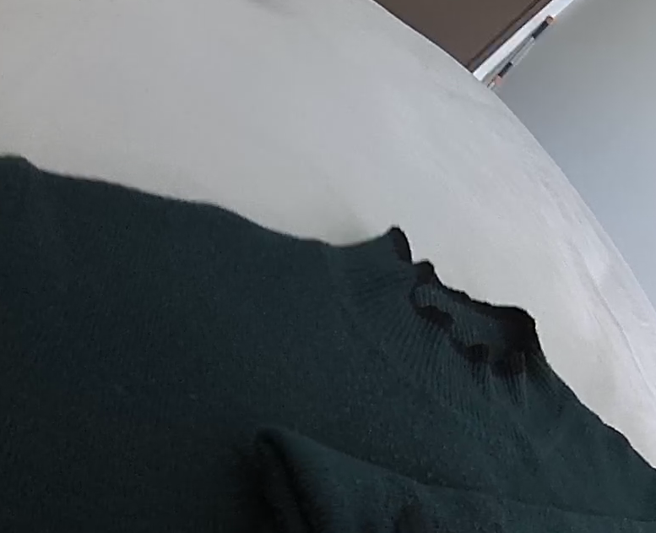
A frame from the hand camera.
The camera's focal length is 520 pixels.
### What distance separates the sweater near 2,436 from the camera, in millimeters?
82 millimeters, roughly.

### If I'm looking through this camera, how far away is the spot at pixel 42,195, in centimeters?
About 12.3 centimeters from the camera.

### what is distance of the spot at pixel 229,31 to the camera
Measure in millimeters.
I'd say 346 millimeters.

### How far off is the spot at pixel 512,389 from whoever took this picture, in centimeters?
Roughly 23.0 centimeters from the viewpoint.

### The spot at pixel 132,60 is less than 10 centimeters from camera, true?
No

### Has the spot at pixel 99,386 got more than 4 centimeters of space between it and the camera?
Yes

